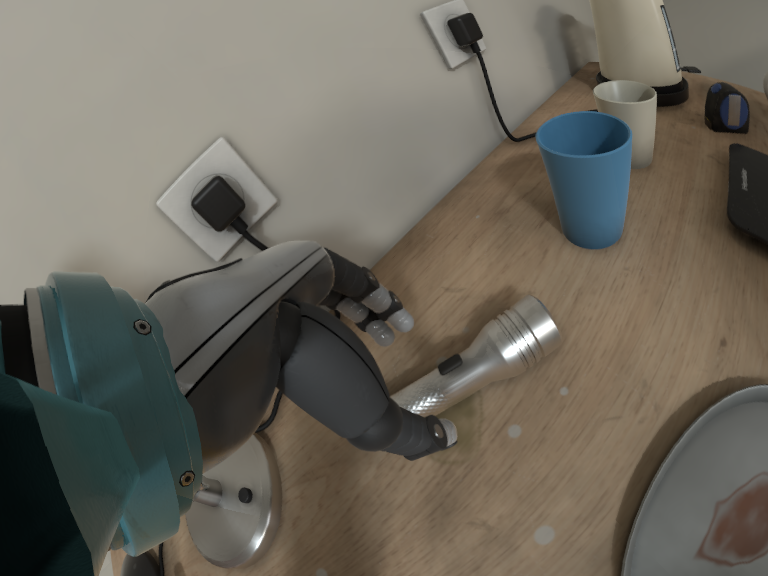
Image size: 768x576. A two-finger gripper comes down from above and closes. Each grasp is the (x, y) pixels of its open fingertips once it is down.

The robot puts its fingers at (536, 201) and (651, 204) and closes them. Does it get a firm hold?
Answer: No

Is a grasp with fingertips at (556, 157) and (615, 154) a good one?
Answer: No

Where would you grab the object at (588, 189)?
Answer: [[537, 166], [638, 163]]

